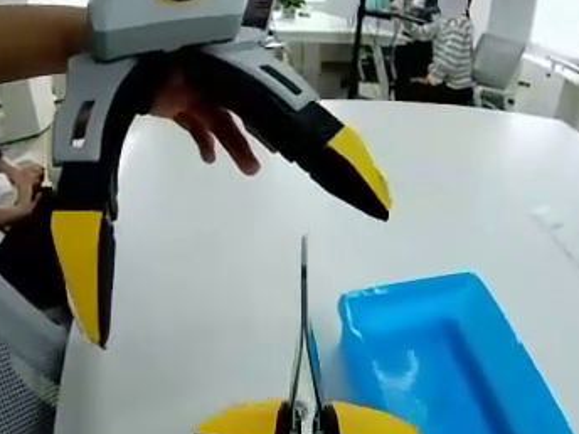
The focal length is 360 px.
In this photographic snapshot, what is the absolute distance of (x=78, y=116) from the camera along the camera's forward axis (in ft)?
0.418

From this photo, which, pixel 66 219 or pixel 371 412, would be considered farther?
pixel 66 219

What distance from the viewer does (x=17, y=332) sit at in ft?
0.712

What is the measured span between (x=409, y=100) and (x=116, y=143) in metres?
2.212

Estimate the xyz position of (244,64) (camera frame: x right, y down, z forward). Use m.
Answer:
(-0.024, -0.080, 0.174)

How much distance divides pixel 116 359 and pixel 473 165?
0.569 meters

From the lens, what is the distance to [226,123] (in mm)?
222

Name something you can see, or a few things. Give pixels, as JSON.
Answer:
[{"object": "tweezers", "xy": [305, 320]}]

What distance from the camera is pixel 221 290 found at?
0.313 m

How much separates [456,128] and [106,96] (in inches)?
27.52

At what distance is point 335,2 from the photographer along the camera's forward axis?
3.564m

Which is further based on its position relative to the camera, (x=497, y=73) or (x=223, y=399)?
(x=497, y=73)

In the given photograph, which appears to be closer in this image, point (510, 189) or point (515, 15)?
point (510, 189)

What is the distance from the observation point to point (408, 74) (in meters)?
2.183

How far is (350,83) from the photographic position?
211.0cm

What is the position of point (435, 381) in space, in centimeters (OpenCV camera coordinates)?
(11.1, 12.5, 23.5)

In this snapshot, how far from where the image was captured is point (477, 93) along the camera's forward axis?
1884mm

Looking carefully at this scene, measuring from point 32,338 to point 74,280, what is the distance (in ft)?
0.638
